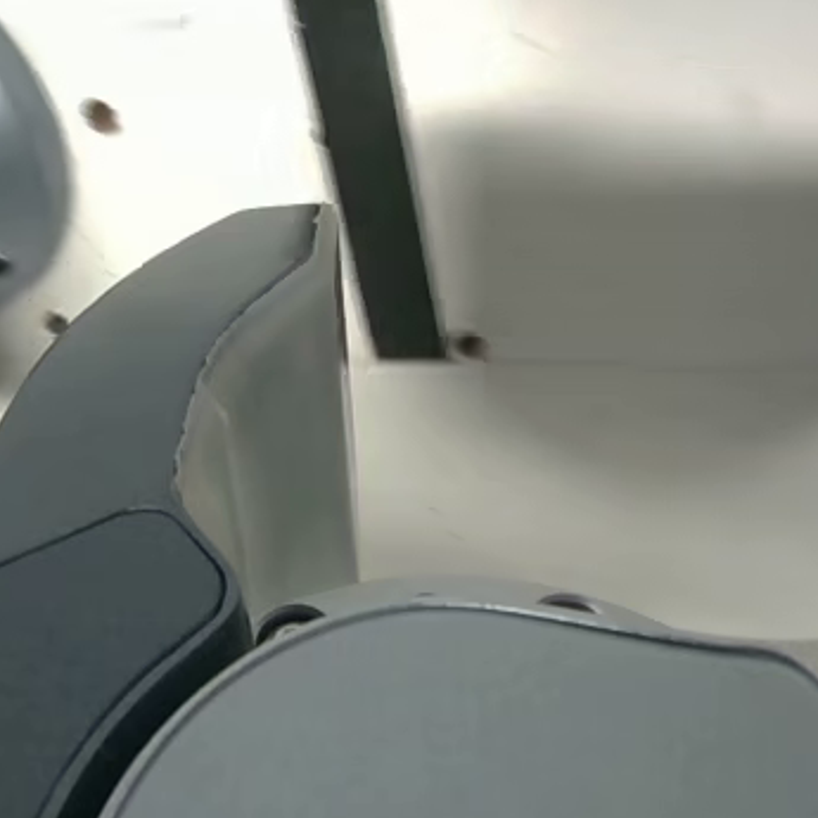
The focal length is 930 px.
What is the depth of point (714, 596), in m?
0.257
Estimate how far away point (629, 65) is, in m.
0.180
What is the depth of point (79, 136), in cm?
22.3
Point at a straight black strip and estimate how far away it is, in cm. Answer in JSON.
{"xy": [335, 39], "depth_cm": 19.3}
